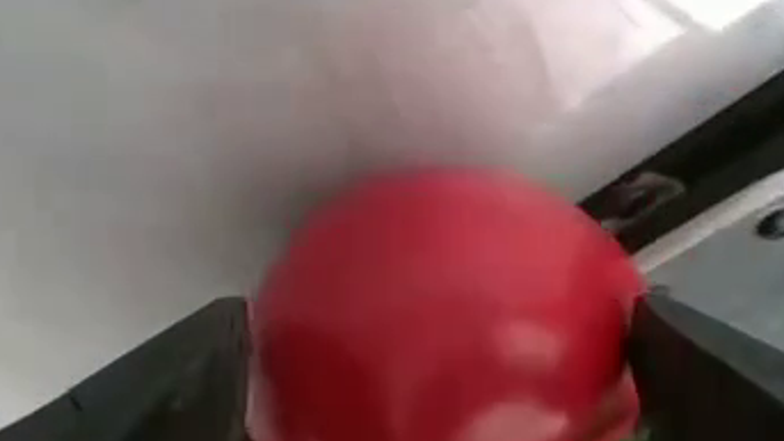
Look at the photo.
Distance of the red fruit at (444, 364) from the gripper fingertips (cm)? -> The distance from the fingertips to the red fruit at (444, 364) is 1.1 cm.
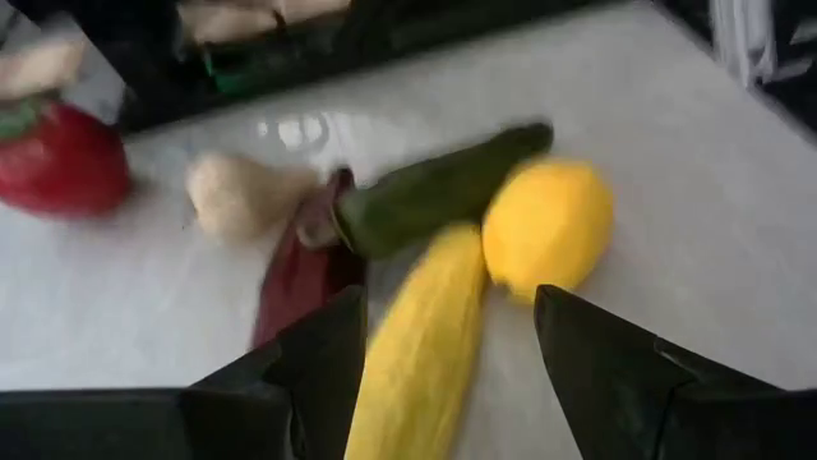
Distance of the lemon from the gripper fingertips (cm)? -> The distance from the fingertips to the lemon is 6.3 cm.
